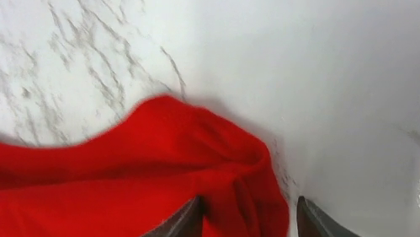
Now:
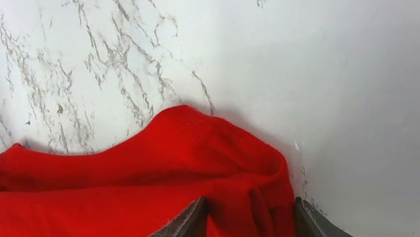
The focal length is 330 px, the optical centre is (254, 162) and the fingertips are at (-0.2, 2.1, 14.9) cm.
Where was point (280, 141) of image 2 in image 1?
[262, 129]
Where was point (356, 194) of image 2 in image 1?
[339, 180]
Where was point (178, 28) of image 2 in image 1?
[145, 3]
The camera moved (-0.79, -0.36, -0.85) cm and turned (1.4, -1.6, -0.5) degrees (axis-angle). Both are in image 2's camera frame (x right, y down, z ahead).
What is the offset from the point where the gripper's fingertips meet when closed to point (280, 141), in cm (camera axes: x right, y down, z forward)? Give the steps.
In image 1: (262, 129)
Lens distortion: small
With the camera's turn undone = (262, 129) rotated by (-1.4, 1.6, 0.5) degrees = (271, 137)
Shift in x = 271 - 280 = -9 px, too small to triangulate
Depth ≈ 15.2 cm
Right of the camera = (x - centre x) × depth / focal length = (280 - 254) × 15.2 / 330 = 1.2 cm
Down from the camera = (y - centre y) × depth / focal length = (141 - 162) × 15.2 / 330 = -1.0 cm
From the fingertips = (right, down, depth) - fingertips = (1.2, -1.0, 15.2) - (-0.2, 2.1, 14.9) = (1.4, -3.1, 0.3) cm
Would the fingertips close on that exact spot? no
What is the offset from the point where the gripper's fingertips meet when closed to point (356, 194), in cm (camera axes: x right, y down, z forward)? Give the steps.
In image 1: (339, 180)
Lens distortion: small
With the camera's turn undone = (339, 180) rotated by (-1.4, 1.6, 0.5) degrees = (349, 189)
Shift in x = 349 - 356 = -7 px, too small to triangulate
Depth ≈ 14.1 cm
Right of the camera = (x - centre x) × depth / focal length = (356 - 254) × 14.1 / 330 = 4.4 cm
Down from the camera = (y - centre y) × depth / focal length = (194 - 162) × 14.1 / 330 = 1.4 cm
From the fingertips = (right, down, depth) - fingertips = (4.4, 1.4, 14.1) - (-0.2, 2.1, 14.9) = (4.6, -0.7, -0.8) cm
Would the fingertips close on that exact spot? maybe
